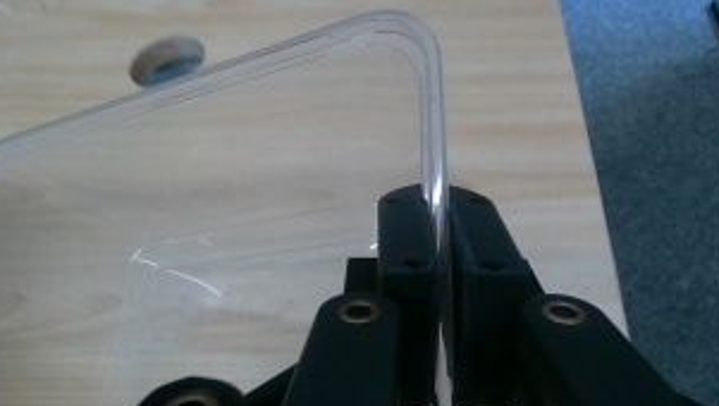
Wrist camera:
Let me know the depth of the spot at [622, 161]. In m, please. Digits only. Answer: 0.991
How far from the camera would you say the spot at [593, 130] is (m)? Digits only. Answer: 1.040
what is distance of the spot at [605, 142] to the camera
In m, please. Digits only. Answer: 1.019
